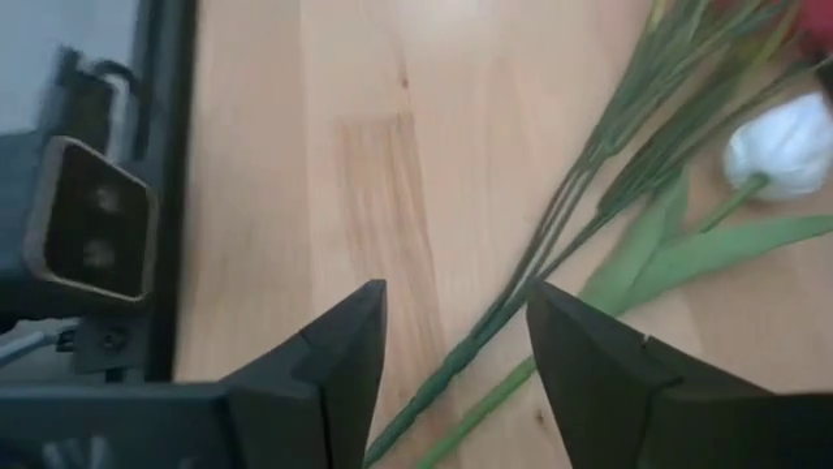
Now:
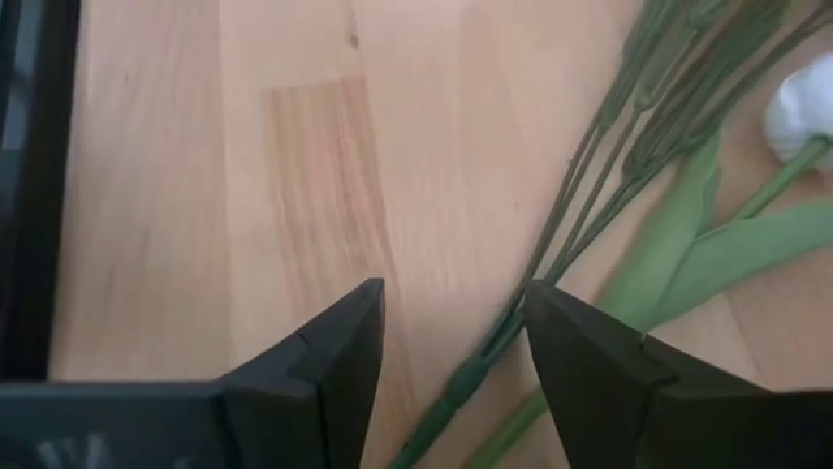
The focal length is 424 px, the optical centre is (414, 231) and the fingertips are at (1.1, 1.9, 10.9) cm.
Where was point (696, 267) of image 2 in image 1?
[658, 268]
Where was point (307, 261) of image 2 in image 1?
[368, 253]
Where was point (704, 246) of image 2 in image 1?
[666, 253]
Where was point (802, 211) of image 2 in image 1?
[745, 228]
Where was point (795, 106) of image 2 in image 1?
[742, 151]
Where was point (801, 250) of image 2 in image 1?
[740, 259]
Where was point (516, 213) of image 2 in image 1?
[525, 223]
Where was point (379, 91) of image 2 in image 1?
[422, 123]
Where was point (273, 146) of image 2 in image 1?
[343, 163]
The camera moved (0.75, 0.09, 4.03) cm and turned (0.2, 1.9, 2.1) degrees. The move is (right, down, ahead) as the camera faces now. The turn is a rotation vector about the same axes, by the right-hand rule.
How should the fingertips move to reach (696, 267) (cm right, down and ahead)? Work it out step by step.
Same point in image 1: (658, 268)
Lens distortion: small
Without the rotation = (658, 268) rotated by (-0.2, -1.9, -2.1) degrees = (641, 260)
Disparity in x = 641 − 696 = -55 px
Pixels from centre = 641 − 414 = 227 px
Depth = (focal length × move right − pixels from centre × move ahead) / disparity = (424 × 0.75 − 227 × 4.03) / (-55) = (318 − 914.81) / (-55) = -596.81 / (-55) = 10.9 cm
Right of the camera = (x − centre x) × depth / focal length = (696 − 414) × 10.9 / 424 = 7.2 cm
Down from the camera = (y − centre y) × depth / focal length = (267 − 231) × 10.9 / 424 = 0.9 cm
From the fingertips = (right, down, depth) − fingertips = (7.2, 0.9, 10.9) − (1.1, 1.9, 10.9) = (6.1, -1.0, 0.0) cm
If I closed now, would that point be between the fingertips? no
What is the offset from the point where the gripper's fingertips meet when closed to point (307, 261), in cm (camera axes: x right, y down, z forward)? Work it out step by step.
Same point in image 1: (368, 253)
Lens distortion: small
Without the rotation = (368, 253) rotated by (-0.2, -1.9, -2.1) degrees = (355, 257)
Disparity in x = 355 − 307 = 48 px
Pixels from centre = 355 − 414 = -59 px
Depth = (focal length × move right − pixels from centre × move ahead) / disparity = (424 × 0.75 − (-59) × 4.03) / 48 = (318 − (-237.77)) / 48 = 555.77 / 48 = 11.6 cm
Right of the camera = (x − centre x) × depth / focal length = (307 − 414) × 11.6 / 424 = -2.9 cm
Down from the camera = (y − centre y) × depth / focal length = (261 − 231) × 11.6 / 424 = 0.8 cm
From the fingertips = (right, down, depth) − fingertips = (-2.9, 0.8, 11.6) − (1.1, 1.9, 10.9) = (-4.0, -1.1, 0.7) cm
If I closed now, would that point be between the fingertips? maybe
